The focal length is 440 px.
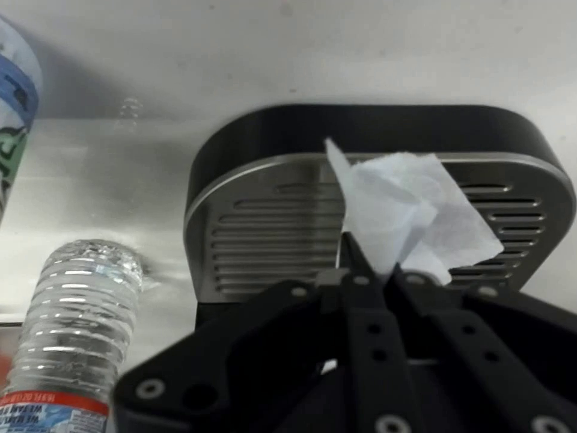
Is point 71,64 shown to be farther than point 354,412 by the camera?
Yes

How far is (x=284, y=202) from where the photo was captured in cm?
20.8

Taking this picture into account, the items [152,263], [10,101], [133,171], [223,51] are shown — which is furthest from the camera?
[152,263]

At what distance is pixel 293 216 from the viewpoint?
216 millimetres

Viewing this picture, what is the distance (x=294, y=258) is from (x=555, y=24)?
15.9 cm

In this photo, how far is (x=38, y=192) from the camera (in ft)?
0.799

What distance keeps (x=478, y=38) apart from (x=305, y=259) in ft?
0.438

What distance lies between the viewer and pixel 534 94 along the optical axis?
0.210 m

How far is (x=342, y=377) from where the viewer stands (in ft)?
0.296

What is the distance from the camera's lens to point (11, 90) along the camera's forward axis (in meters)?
0.164

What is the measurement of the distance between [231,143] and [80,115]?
7.2cm

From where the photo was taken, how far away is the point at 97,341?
24.6 centimetres

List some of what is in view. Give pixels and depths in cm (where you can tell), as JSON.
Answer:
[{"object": "water bottle", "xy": [73, 325]}, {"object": "slotted tray", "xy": [277, 240], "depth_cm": 22.9}]

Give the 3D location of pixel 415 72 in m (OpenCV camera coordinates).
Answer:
(0.056, -0.064, 0.198)

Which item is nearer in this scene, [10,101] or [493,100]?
[10,101]

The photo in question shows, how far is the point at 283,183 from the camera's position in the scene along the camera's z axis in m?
0.198

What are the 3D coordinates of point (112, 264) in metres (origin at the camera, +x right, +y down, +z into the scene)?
(-0.111, 0.030, 0.275)

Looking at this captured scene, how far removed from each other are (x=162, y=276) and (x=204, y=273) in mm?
80
